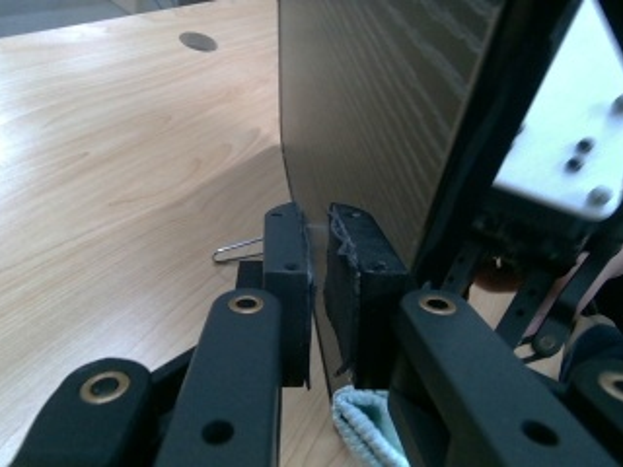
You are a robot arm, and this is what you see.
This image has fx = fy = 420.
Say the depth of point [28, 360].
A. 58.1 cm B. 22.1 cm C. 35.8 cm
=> B
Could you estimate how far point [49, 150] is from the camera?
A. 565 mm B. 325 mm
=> B
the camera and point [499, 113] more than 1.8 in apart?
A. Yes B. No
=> A
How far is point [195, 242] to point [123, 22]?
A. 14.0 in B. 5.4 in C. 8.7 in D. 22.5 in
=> A
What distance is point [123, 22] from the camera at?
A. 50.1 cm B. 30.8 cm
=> A
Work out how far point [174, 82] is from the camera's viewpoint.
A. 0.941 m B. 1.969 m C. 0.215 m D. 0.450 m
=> D
